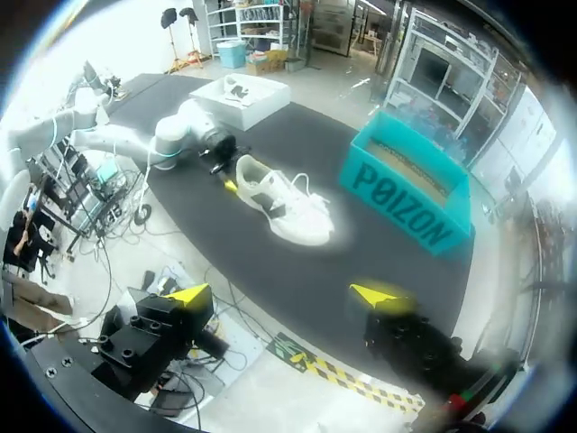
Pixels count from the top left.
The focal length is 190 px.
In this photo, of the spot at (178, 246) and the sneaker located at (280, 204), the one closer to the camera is the sneaker located at (280, 204).
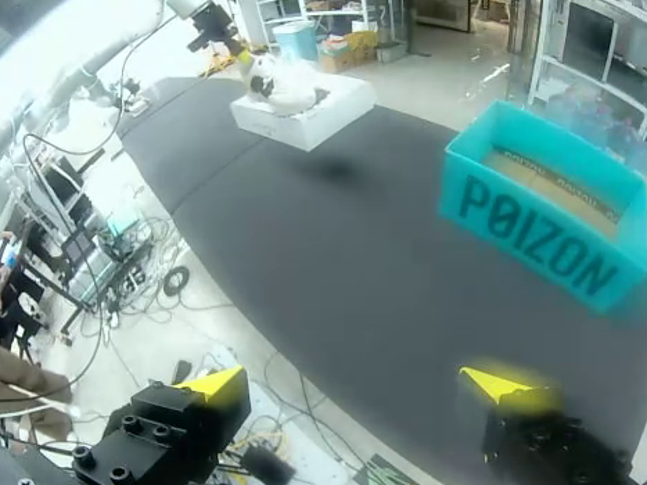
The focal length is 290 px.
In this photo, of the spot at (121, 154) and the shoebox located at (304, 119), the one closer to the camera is the shoebox located at (304, 119).
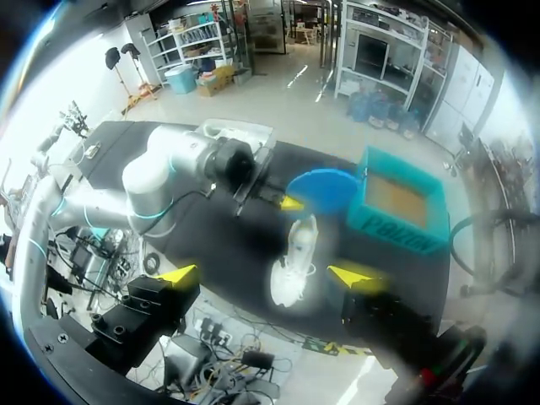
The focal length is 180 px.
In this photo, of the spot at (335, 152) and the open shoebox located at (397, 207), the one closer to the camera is the open shoebox located at (397, 207).
